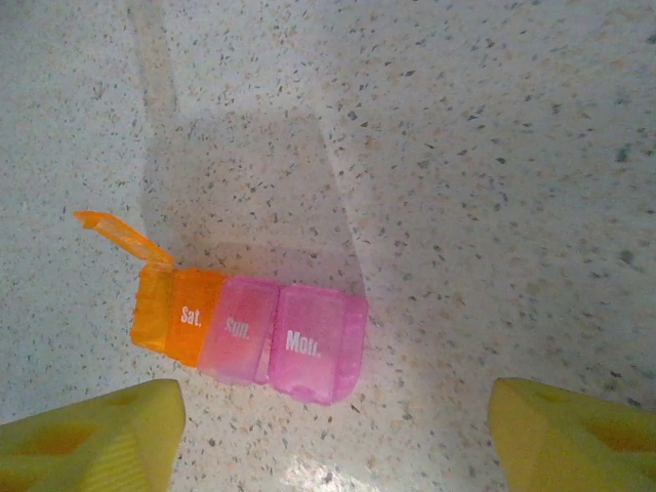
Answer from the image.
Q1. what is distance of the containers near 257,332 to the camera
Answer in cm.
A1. Looking through the camera, the containers near 257,332 is about 14.7 cm away.

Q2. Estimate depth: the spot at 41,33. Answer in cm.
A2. The distance between the lens and the spot at 41,33 is 32.8 cm.

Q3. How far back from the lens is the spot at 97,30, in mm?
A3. The distance between the lens and the spot at 97,30 is 285 mm.

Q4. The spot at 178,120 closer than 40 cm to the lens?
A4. Yep

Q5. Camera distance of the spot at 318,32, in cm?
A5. The spot at 318,32 has a depth from the camera of 18.6 cm.

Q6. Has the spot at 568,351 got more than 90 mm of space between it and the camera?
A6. Yep

